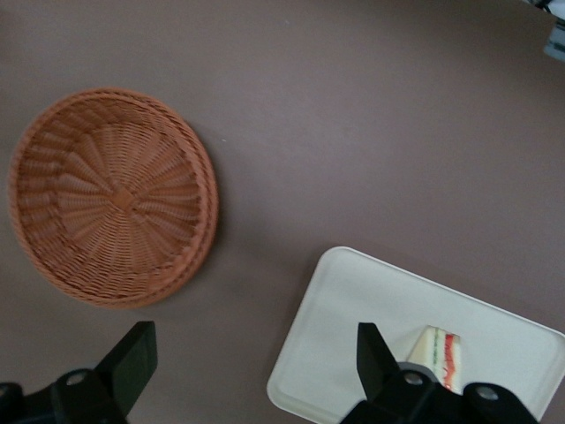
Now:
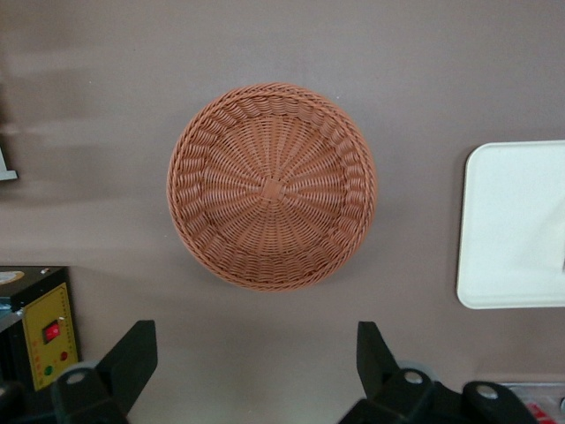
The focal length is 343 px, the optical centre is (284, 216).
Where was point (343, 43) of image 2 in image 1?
[247, 93]
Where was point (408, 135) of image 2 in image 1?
[276, 205]
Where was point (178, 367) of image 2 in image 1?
out of view
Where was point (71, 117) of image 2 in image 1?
out of view
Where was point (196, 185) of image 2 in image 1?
[54, 164]
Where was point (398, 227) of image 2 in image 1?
[235, 290]
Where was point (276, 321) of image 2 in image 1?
[84, 332]
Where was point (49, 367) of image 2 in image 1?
out of view
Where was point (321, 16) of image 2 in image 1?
[236, 60]
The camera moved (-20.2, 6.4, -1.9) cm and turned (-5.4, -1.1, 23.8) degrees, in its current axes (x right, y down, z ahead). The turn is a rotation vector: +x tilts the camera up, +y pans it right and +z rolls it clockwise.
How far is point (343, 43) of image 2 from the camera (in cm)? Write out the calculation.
Match in image 1: (247, 93)
Lens distortion: small
Without the rotation = (247, 93) rotated by (5.4, 1.1, -23.8) degrees = (198, 82)
Disparity in x = 198 - 343 = -145 px
Pixels from centre = 198 - 284 = -86 px
Depth = (focal length * move right - pixels from centre * move ahead) / disparity = (343 * (-20.2) - (-86) * (-1.9)) / (-145) = (-6928.6 - 163.4) / (-145) = -7092 / (-145) = 48.9 cm
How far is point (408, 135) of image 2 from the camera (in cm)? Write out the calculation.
Match in image 1: (276, 205)
Lens distortion: small
Without the rotation = (276, 205) rotated by (5.4, 1.1, -23.8) degrees = (272, 176)
Disparity in x = 272 - 408 = -136 px
Pixels from centre = 272 - 284 = -12 px
Depth = (focal length * move right - pixels from centre * move ahead) / disparity = (343 * (-20.2) - (-12) * (-1.9)) / (-136) = (-6928.6 - 22.8) / (-136) = -6951.4 / (-136) = 51.1 cm
